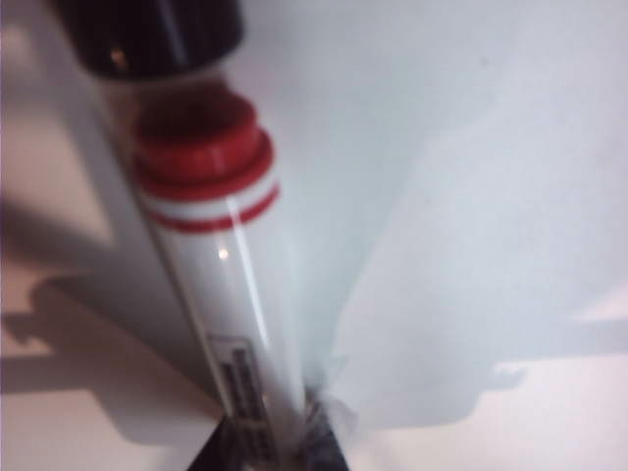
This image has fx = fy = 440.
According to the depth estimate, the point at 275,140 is 2.4 in from the camera.
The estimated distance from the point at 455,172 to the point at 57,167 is 2.2 in.
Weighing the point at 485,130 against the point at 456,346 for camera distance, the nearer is the point at 485,130.
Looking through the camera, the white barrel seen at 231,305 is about 2.4 in away.
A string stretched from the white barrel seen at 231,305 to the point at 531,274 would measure 2.1 in.
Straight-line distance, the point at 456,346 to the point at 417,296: 0.8 in.
